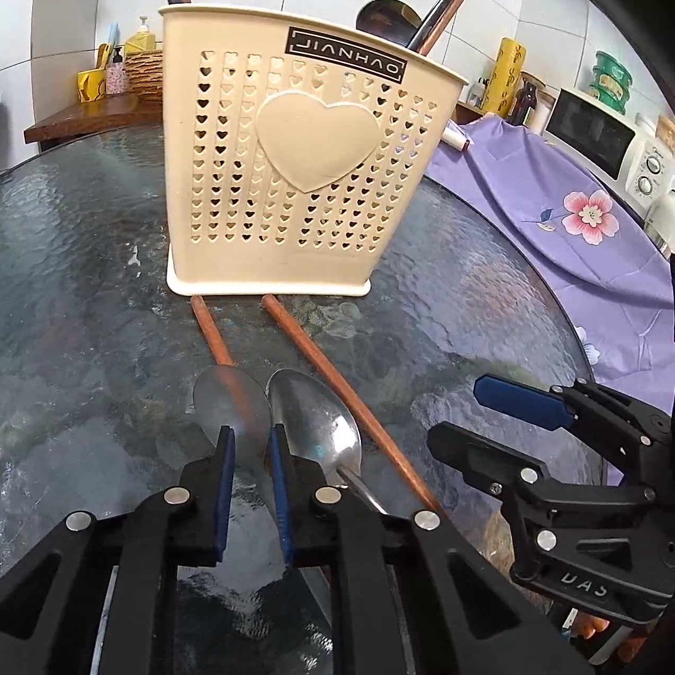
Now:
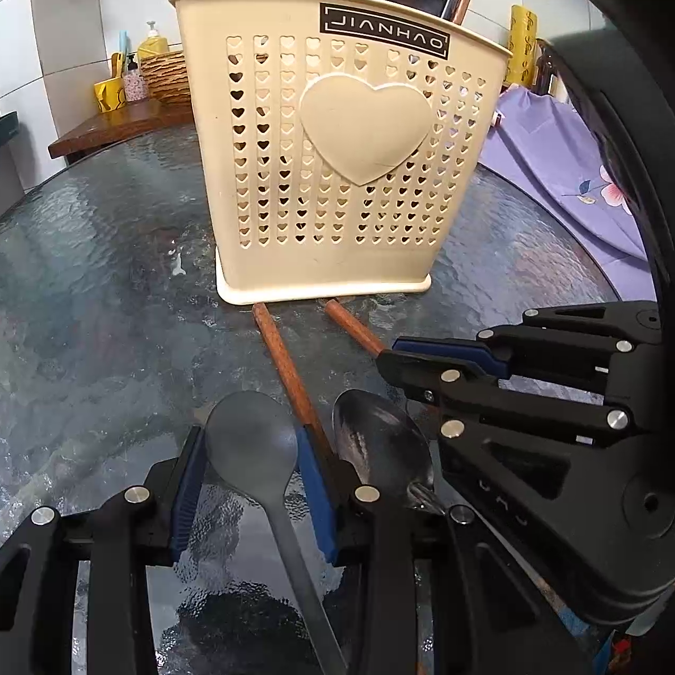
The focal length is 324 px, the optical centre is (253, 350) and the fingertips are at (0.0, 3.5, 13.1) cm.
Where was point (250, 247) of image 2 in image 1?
[200, 242]
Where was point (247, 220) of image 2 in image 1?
[199, 217]
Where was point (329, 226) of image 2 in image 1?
[273, 228]
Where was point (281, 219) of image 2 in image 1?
[230, 219]
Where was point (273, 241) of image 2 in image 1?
[221, 238]
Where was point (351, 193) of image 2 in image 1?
[296, 199]
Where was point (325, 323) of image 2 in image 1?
[263, 317]
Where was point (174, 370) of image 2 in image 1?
[120, 350]
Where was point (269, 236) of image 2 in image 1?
[218, 233]
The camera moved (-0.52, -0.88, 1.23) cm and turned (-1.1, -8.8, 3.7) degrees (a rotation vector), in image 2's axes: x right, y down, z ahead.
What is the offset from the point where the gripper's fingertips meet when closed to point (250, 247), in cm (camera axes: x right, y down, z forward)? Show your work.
Match in image 1: (200, 242)
Lens distortion: small
With the camera's turn undone = (200, 242) rotated by (1.1, 8.8, -3.7) degrees = (243, 239)
Disparity in y = 239 - 247 = -8 px, too small to triangulate
Depth by eye ≈ 14.8 cm
Right of the camera ≈ -0.2 cm
Down from the camera ≈ -4.9 cm
From the fingertips = (right, down, depth) - fingertips = (-0.2, -4.9, 14.8) - (0.0, 3.5, 13.1) = (-0.2, -8.4, 1.7) cm
Is that point where the fingertips would close? no
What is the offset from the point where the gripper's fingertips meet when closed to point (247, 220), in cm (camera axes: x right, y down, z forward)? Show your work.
Match in image 1: (199, 217)
Lens distortion: small
With the camera's turn undone = (199, 217) rotated by (1.1, 8.8, -3.7) degrees = (240, 214)
Disparity in x = 240 - 247 = -7 px, too small to triangulate
Depth by eye ≈ 13.5 cm
Right of the camera ≈ -0.3 cm
Down from the camera ≈ -5.8 cm
From the fingertips = (right, down, depth) - fingertips = (-0.3, -5.8, 13.5) - (0.0, 3.5, 13.1) = (-0.3, -9.3, 0.4) cm
Is that point where the fingertips would close? no
